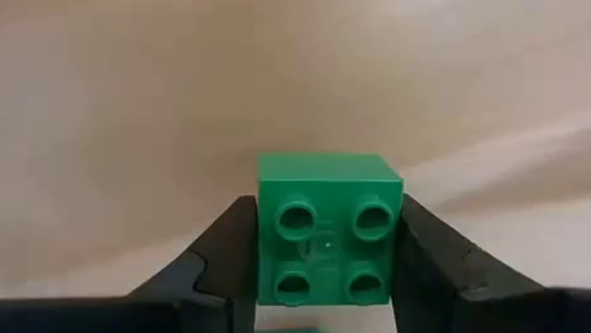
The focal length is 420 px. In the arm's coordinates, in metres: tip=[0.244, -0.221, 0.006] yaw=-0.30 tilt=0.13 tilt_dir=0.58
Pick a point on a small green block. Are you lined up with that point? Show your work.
Small green block: pixel (330, 194)
Going straight down, the gripper lands at: (316, 218)
Offset right in the image: about 0.000 m
Offset up in the image: about 0.014 m
Image right, in the arm's axes = (cos(yaw), sin(yaw)) = (cos(-0.30), sin(-0.30)) = (0.955, -0.296)
Image up, in the arm's axes = (-sin(yaw), cos(yaw)) = (0.296, 0.955)
Move = offset right * image right + offset up * image up = 0.000 * (0.955, -0.296) + 0.014 * (0.296, 0.955) = (0.004, 0.013) m
Goal = tip + move = (0.244, -0.221) + (0.004, 0.013) = (0.248, -0.208) m
Distance to move = sqrt(0.004^2 + 0.013^2) = 0.014 m
Lined up (within 0.02 m)? 0.014 < 0.02, so yes
